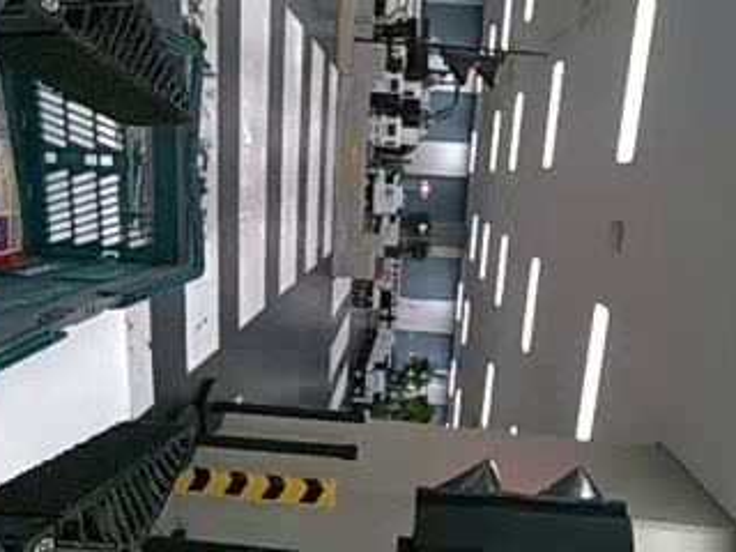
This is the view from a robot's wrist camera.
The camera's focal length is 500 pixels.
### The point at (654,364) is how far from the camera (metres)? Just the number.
3.16

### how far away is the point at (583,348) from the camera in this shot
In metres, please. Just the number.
4.50

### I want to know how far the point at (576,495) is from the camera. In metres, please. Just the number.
1.75

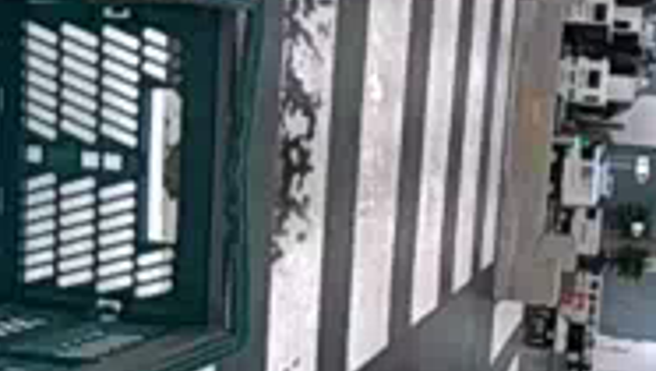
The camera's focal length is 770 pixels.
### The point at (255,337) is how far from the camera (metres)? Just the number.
2.50

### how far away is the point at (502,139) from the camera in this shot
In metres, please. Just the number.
6.18

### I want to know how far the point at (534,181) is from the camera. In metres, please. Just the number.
7.17

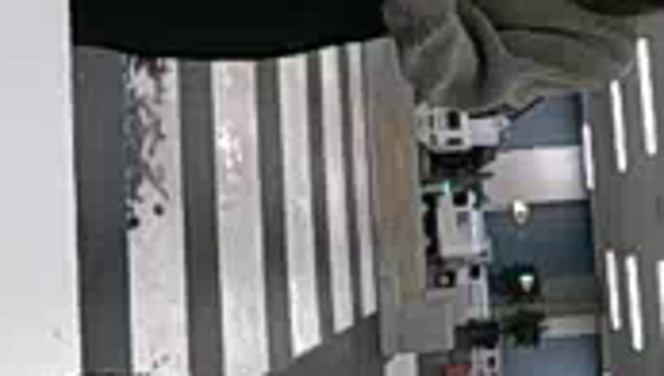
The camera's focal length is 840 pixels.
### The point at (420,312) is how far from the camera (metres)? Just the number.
6.81

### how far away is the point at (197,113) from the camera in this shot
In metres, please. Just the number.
3.13

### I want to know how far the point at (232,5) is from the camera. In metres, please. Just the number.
1.27

